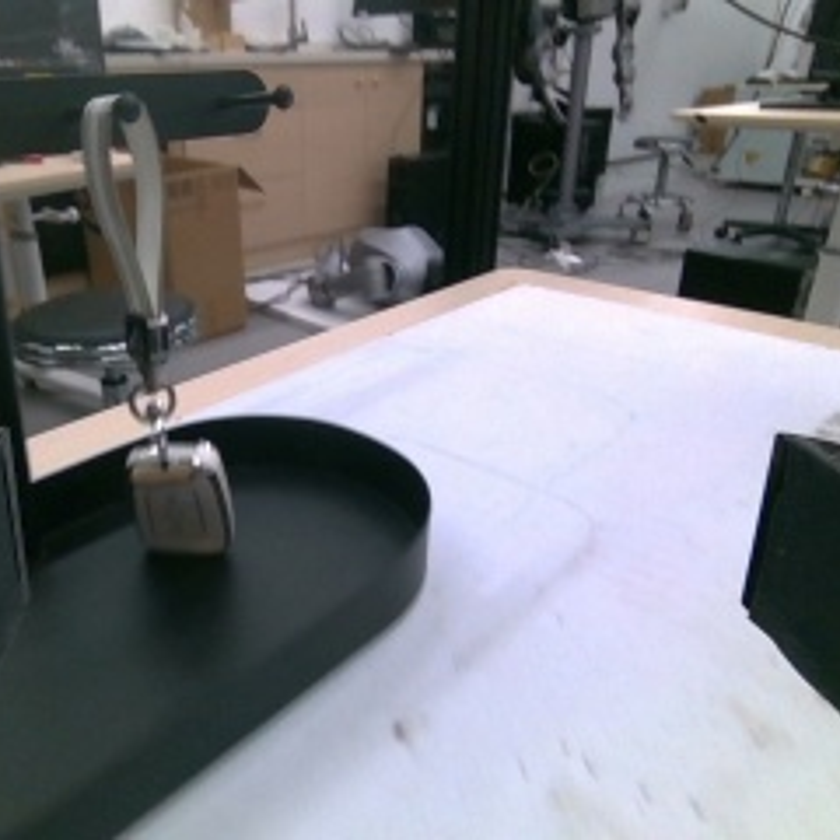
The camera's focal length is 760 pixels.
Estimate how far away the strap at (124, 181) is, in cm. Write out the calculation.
Physical size ≈ 7.4 cm
Edges: (114, 95), (142, 318)
Apparent size = √((142 − 114)² + (318 − 95)²) = 225 px
Depth = focal length × physical size / apparent size = 760 × 7.4 / 225 = 25.0 cm
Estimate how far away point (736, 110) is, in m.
1.774
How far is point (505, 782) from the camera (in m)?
0.231
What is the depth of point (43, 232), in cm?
236.8
